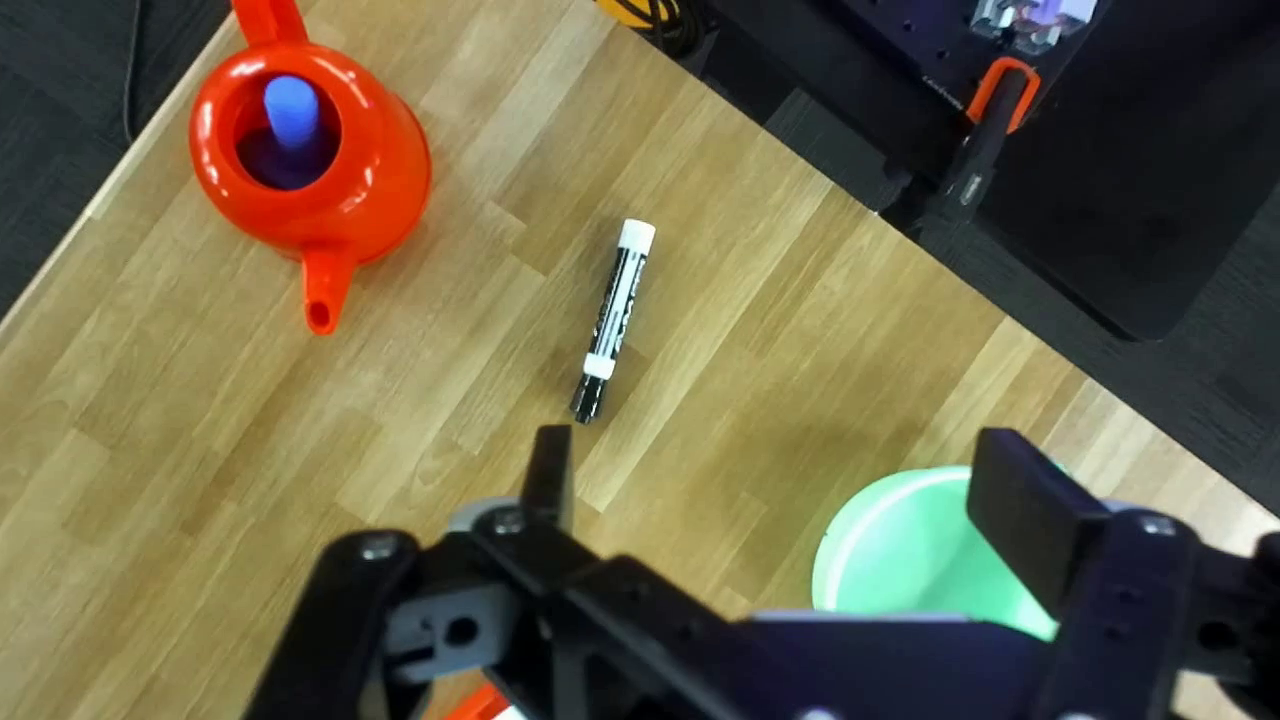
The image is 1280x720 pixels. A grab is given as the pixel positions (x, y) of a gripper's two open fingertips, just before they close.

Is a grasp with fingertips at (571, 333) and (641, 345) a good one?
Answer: Yes

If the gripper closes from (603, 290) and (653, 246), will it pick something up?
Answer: No

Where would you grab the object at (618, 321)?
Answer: [[581, 311], [642, 329]]

